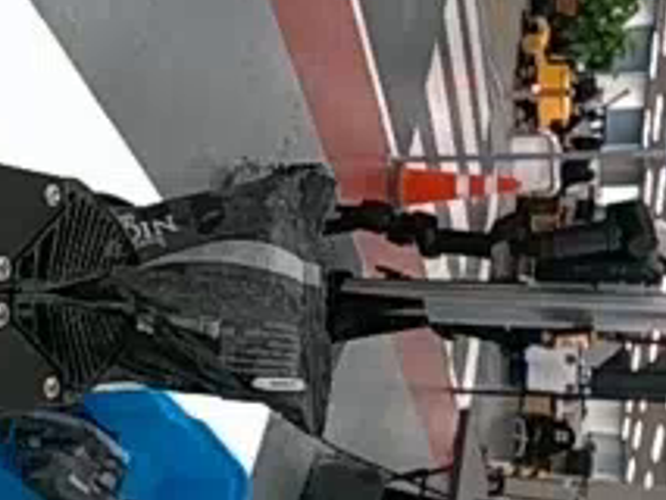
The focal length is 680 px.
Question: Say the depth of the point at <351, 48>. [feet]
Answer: around 11.1 feet

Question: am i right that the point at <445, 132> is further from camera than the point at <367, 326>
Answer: yes

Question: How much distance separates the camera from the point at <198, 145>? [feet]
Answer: around 6.8 feet

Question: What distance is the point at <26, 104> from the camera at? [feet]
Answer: around 1.6 feet

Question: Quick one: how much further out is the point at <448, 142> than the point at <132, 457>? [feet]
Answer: around 16.3 feet

